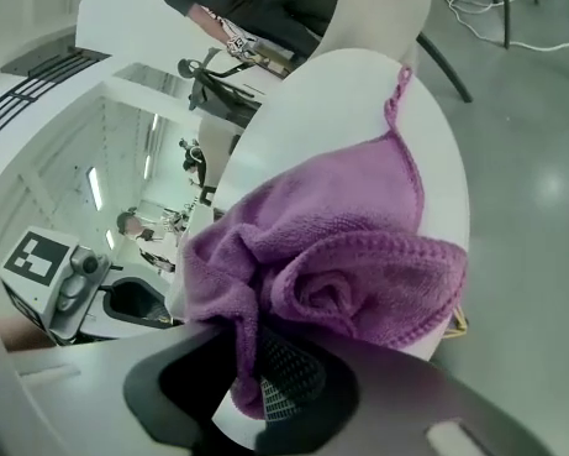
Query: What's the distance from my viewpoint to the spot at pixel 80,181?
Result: Depth: 213.6 cm.
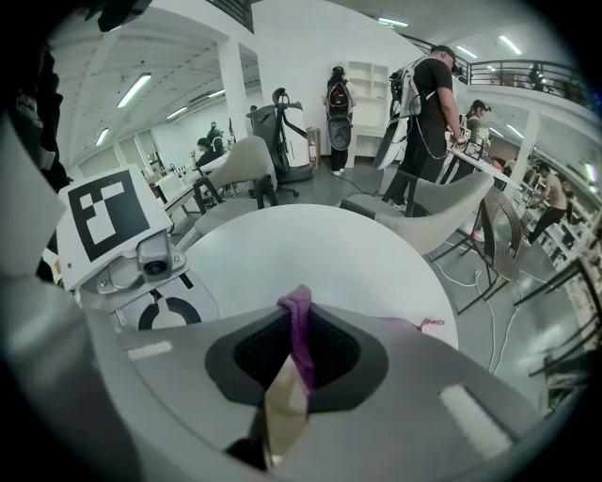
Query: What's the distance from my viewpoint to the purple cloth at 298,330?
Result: Depth: 9.1 cm.
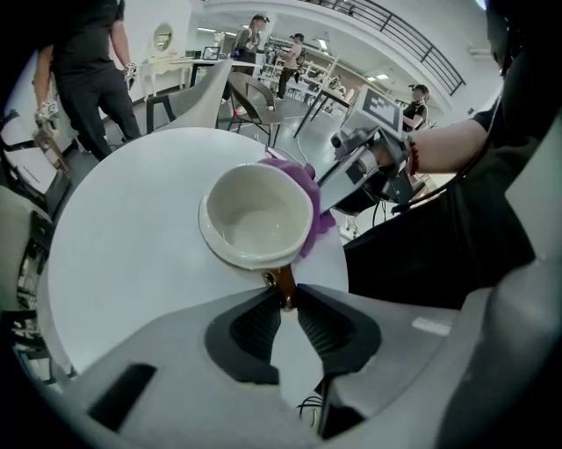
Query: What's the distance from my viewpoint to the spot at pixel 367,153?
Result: Depth: 13.8 cm.
